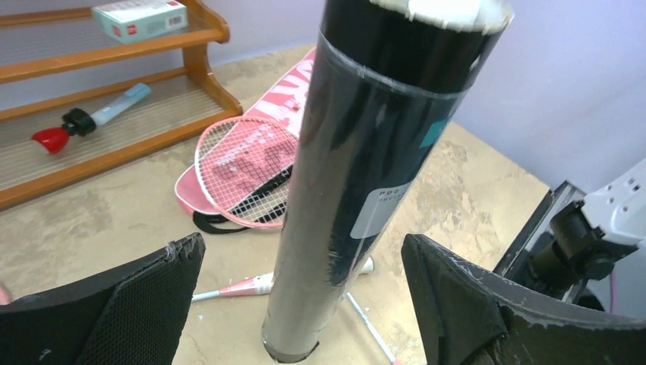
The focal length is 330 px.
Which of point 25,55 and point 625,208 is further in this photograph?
point 25,55

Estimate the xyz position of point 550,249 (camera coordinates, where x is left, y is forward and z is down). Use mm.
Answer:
(-338, 493, 97)

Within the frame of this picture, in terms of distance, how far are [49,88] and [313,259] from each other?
59.3 centimetres

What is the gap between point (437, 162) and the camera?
68.0 centimetres

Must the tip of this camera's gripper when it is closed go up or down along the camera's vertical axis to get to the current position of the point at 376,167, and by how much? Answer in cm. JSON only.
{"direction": "up", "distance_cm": 3.3}

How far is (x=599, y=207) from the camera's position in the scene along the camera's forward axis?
406 millimetres

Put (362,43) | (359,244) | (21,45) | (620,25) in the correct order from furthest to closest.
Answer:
(620,25) → (21,45) → (359,244) → (362,43)

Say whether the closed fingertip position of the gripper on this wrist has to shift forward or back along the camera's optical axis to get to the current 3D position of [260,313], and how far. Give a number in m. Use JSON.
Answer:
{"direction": "forward", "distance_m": 0.260}

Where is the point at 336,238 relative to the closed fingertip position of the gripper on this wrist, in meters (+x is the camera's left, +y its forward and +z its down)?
(-0.012, 0.037, 0.005)

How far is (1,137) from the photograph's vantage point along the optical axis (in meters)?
0.49

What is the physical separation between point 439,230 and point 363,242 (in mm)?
407

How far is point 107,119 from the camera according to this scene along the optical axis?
0.54m

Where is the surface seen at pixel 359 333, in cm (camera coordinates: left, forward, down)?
(-4.0, 41.7, 18.9)

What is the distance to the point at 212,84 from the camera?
2.084 ft

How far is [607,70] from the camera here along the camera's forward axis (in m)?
0.59

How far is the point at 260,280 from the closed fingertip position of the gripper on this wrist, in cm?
29.4

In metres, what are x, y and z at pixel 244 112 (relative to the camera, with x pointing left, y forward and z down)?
(0.169, 0.659, -0.148)

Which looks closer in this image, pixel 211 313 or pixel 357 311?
pixel 211 313

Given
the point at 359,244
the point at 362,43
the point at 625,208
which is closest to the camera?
the point at 362,43

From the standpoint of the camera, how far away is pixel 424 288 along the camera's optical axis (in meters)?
0.13

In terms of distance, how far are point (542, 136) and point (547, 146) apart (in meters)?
0.02

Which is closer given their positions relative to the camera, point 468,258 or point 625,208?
point 625,208

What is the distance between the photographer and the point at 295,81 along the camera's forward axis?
704mm

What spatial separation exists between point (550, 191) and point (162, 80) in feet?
2.78

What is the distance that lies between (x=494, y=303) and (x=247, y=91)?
0.70 meters

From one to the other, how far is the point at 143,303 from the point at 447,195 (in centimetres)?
59.8

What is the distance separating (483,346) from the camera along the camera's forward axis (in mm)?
85
